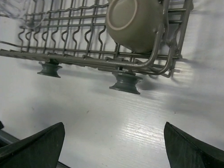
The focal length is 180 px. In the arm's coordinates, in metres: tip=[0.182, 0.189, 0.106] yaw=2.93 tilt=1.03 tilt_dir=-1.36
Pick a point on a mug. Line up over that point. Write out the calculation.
Mug: pixel (134, 22)
Where the gripper would land: (158, 121)
Gap right in the picture ~ 0.001 m
Gap up in the picture ~ 0.105 m
Picture right, in the arm's axes = (cos(yaw), sin(yaw)) = (cos(2.93), sin(2.93)) = (-0.978, 0.210)
Picture up, in the arm's axes = (-sin(yaw), cos(yaw)) = (-0.210, -0.978)
Move = gap right * picture right + gap up * picture up = 0.001 * (-0.978, 0.210) + 0.105 * (-0.210, -0.978) = (-0.023, -0.102) m
New position = tip + move = (0.182, 0.189) + (-0.023, -0.102) = (0.159, 0.087) m
Length of the move = sqrt((-0.023)**2 + (-0.102)**2) = 0.105 m
Lined up before the move (within 0.02 m)? 0.105 >= 0.02, so no
